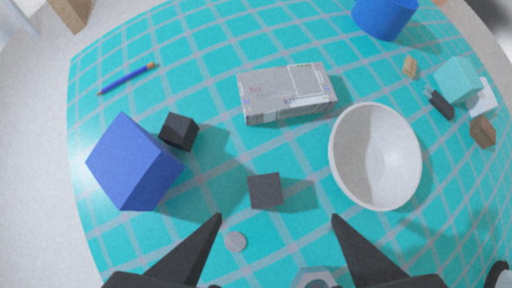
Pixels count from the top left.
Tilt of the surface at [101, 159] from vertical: 90 deg
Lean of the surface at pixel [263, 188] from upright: 90 deg
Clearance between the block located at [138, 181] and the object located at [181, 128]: 0.004 m
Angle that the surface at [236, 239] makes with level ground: 0 deg
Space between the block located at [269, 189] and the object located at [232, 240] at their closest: 0.026 m
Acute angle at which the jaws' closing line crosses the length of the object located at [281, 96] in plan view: 14 deg
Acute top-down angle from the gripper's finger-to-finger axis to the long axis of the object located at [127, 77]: 23 deg
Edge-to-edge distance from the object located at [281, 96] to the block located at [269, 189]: 0.056 m
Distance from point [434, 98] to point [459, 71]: 0.066 m
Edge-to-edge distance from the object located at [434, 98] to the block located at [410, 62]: 0.023 m
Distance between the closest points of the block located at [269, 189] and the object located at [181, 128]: 0.067 m
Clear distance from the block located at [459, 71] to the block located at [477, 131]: 0.036 m
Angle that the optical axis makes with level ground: 73 deg
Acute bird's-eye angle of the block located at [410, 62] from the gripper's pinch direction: 60 deg
